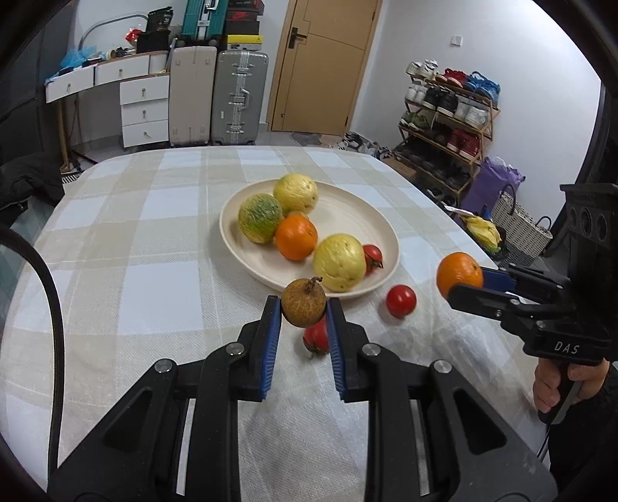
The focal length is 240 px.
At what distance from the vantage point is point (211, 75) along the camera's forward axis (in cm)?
115.2

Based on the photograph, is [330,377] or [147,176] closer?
[330,377]

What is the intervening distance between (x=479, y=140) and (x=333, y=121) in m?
1.526

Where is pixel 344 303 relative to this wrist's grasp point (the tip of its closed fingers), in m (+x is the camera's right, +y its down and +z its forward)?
(0.039, 0.022, 0.081)

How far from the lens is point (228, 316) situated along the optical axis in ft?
0.584

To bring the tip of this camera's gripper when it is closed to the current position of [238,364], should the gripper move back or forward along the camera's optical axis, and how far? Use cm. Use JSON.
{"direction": "back", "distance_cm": 5.8}

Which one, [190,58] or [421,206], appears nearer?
[421,206]

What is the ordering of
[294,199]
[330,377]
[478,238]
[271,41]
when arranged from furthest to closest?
[271,41]
[478,238]
[294,199]
[330,377]

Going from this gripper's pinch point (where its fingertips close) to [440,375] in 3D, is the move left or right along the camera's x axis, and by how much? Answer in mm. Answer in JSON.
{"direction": "right", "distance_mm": 45}

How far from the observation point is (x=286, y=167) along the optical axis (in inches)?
16.34

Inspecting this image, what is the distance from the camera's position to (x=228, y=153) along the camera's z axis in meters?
0.419

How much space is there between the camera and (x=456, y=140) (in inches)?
45.46

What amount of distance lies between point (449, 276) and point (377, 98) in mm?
2336

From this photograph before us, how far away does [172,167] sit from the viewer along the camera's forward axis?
0.345 metres

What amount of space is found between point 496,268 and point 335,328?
38.9 cm

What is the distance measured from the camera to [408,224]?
34.6 centimetres

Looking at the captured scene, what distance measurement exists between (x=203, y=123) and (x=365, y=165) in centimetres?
133.2

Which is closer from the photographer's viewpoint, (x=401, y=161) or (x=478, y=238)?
(x=478, y=238)

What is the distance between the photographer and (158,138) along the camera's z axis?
1289mm

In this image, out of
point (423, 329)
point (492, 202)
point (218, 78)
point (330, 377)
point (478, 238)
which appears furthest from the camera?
point (218, 78)

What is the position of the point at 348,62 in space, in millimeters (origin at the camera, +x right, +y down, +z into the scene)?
(445, -1727, 1783)

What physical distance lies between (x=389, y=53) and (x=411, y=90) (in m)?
0.788

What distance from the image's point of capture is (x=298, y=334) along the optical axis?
0.586 feet

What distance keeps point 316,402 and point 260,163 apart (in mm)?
380

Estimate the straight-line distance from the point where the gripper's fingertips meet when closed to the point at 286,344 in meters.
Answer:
0.061

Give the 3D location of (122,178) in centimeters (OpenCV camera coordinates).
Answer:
(-29.3, -10.3, 29.5)

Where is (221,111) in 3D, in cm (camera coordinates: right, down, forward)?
(-53.6, -87.0, 134.5)
